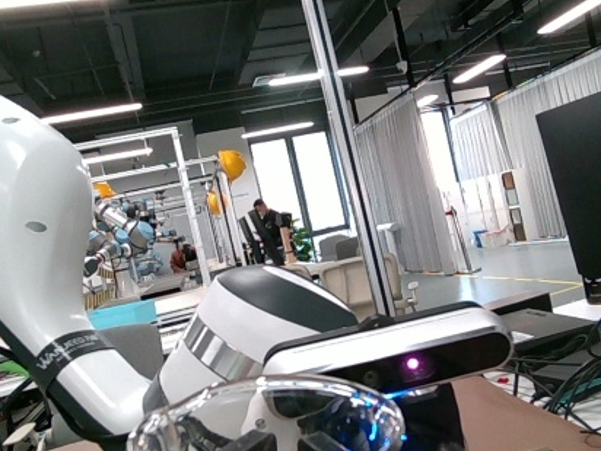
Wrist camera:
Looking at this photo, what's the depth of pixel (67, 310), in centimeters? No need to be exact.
40
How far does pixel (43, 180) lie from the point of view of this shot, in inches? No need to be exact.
16
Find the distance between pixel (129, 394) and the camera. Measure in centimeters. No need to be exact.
36
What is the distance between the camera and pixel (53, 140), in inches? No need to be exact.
17
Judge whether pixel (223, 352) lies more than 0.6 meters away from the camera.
no
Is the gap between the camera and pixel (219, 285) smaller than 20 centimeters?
no
